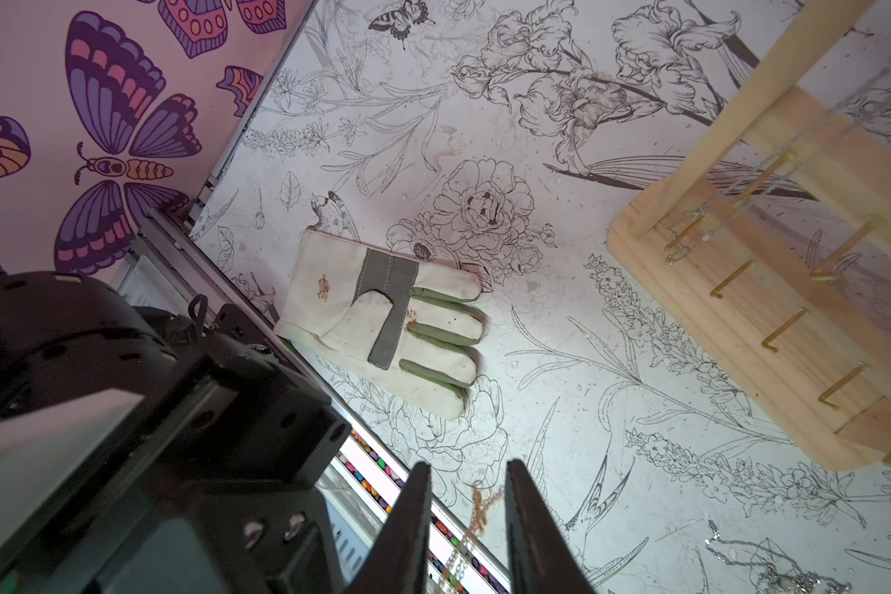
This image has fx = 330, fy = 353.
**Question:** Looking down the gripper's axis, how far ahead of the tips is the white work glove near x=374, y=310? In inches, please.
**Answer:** 10.6 in.

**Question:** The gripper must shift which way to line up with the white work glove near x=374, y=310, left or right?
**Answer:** Left.

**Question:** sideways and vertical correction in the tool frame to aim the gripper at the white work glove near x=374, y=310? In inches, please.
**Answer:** Left: 4.2 in, then down: 4.0 in.

